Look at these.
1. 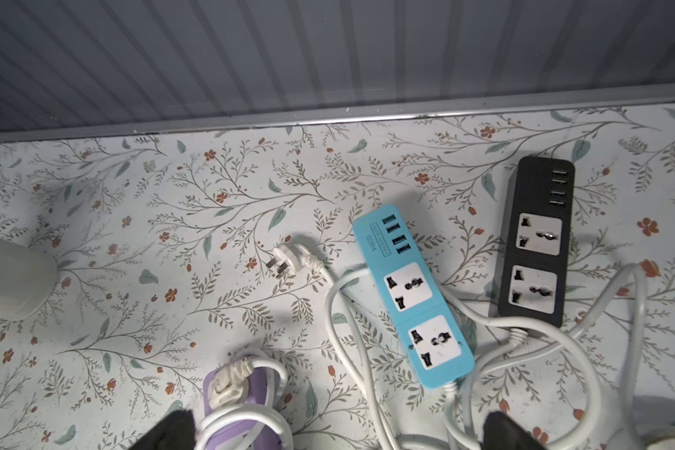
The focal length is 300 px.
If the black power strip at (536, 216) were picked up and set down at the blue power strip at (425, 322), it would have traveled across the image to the left.
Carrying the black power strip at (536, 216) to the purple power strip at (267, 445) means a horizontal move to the left in the frame.
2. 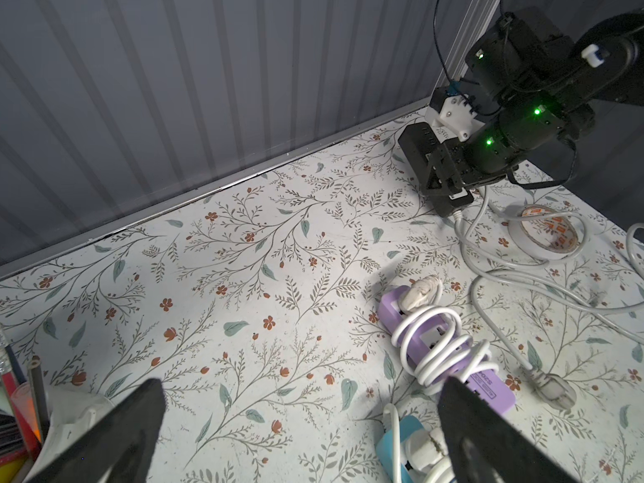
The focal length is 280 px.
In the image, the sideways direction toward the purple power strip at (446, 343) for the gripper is right.
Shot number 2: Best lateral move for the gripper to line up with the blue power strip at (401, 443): right.
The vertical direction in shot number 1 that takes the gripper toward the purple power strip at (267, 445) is down.
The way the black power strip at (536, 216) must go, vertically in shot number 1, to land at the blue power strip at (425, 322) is down.
